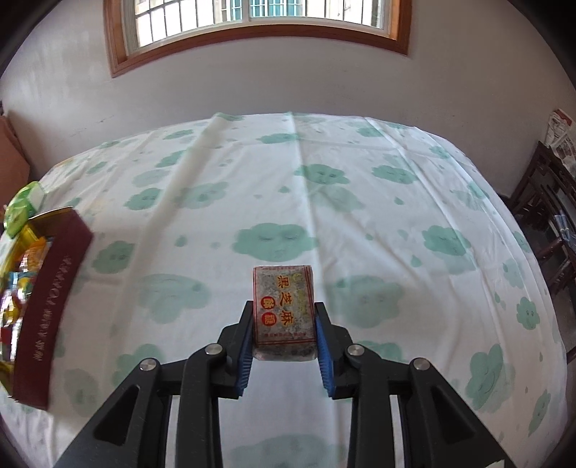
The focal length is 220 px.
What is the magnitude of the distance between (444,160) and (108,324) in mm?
551

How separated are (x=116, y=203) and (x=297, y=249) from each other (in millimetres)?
260

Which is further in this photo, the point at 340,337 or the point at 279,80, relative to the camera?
the point at 279,80

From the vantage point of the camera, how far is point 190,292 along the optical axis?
0.541 feet

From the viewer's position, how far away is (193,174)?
0.879ft

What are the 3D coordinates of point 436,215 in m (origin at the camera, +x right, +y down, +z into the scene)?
(0.186, -0.041, 0.220)

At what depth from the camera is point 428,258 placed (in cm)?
18.2

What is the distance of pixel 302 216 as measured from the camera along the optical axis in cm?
21.5

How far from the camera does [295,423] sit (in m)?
0.107

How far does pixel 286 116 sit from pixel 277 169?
0.224m

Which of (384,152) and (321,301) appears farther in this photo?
(384,152)

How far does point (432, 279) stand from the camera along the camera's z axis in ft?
0.550

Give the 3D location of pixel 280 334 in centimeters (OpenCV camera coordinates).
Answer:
(-0.1, 4.0, 9.8)

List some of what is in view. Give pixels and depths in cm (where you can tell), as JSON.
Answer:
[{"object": "dark wooden shelf", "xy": [547, 223]}, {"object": "grey sesame snack block", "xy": [283, 306], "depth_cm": 10.7}]

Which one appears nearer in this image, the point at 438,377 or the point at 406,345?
the point at 438,377

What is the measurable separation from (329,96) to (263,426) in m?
1.182

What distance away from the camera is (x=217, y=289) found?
0.548ft

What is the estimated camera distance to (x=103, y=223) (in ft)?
0.717
